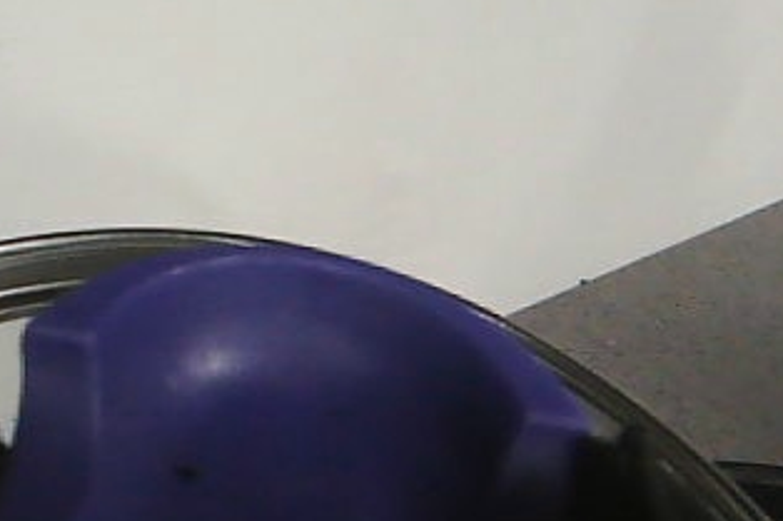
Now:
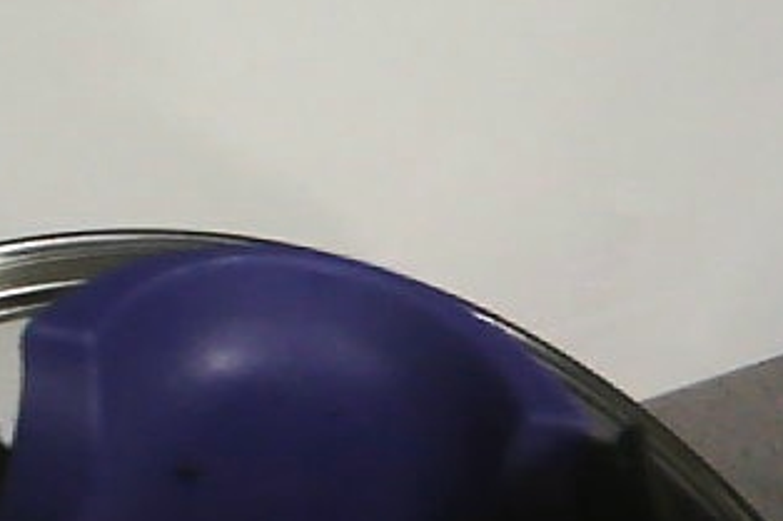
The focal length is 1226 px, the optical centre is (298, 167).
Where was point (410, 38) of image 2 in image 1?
[164, 1]
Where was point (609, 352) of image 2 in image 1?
hidden
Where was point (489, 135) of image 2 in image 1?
[254, 97]
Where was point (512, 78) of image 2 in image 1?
[272, 39]
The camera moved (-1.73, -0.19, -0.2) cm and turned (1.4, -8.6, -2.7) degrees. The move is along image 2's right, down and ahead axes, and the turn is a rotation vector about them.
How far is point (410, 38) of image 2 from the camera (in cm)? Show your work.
Match in image 1: (164, 1)
Lens distortion: small
With the camera's turn undone = (164, 1) rotated by (-1.4, 8.6, 2.7) degrees = (356, 30)
Parallax in x = 356 - 410 = -54 px
Pixels from centre = 356 - 298 = 58 px
Depth = (focal length * move right - pixels from centre * move ahead) / parallax = (1226 * (-1.73) - 58 * (-0.2)) / (-54) = (-2120.98 - (-11.6)) / (-54) = -2109.38 / (-54) = 39.1 cm
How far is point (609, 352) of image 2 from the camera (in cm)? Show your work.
Match in image 1: hidden, so can't triangulate
Estimated depth ≈ 51.3 cm
